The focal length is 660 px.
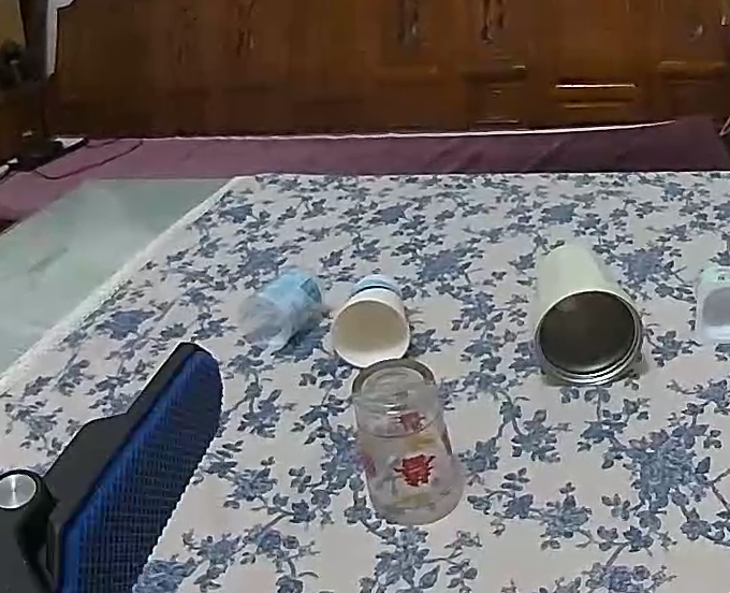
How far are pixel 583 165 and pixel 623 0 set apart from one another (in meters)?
0.489

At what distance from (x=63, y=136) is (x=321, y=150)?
109.5 cm

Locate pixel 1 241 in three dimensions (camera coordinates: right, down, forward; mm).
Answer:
(-650, -65, 1048)

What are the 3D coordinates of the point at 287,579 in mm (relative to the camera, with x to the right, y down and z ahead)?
(-59, 193, 422)

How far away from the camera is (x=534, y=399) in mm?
542

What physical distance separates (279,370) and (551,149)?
0.975 m

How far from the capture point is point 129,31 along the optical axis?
193.0 cm

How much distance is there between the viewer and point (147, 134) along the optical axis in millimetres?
1993

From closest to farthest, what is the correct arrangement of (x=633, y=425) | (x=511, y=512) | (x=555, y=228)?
(x=511, y=512) → (x=633, y=425) → (x=555, y=228)

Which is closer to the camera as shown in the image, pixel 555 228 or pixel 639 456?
pixel 639 456

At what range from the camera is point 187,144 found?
1.817 metres

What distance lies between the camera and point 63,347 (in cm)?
71.5

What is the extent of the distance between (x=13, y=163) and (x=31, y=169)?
4.46 inches

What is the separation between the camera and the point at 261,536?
45.3 centimetres

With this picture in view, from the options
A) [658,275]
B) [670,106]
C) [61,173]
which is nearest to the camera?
[658,275]

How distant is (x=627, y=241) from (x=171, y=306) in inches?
21.75

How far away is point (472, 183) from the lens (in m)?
0.978

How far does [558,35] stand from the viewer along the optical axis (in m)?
1.474

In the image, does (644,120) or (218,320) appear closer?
(218,320)

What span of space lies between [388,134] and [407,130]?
69 mm

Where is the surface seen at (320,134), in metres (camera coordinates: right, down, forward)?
(-0.123, -0.422, 1.717)

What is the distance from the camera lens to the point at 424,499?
43.7cm

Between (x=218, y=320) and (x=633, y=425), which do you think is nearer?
(x=633, y=425)
